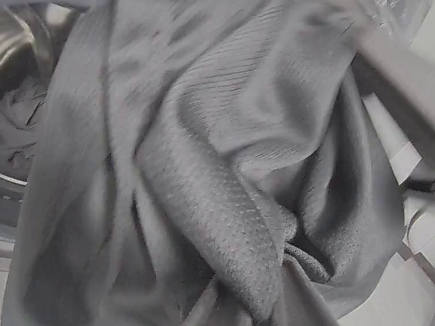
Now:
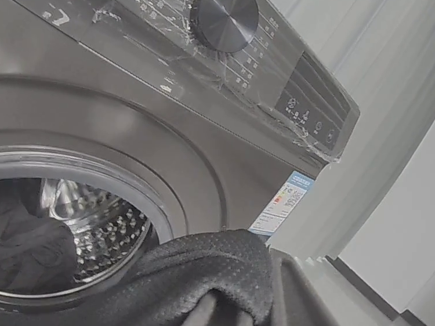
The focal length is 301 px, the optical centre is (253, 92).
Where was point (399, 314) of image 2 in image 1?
[413, 255]
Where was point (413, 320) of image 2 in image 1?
[425, 266]
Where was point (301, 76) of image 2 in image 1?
out of view
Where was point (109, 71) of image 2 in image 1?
out of view
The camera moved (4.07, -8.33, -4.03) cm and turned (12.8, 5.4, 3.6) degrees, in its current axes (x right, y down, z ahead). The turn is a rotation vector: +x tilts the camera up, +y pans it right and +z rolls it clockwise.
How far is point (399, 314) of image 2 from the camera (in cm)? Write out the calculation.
Match in image 1: (413, 255)
Lens distortion: too large to triangulate
Estimated depth ~ 187.2 cm
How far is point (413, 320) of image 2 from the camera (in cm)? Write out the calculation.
Match in image 1: (425, 266)
Lens distortion: too large to triangulate
Estimated depth ~ 187.4 cm
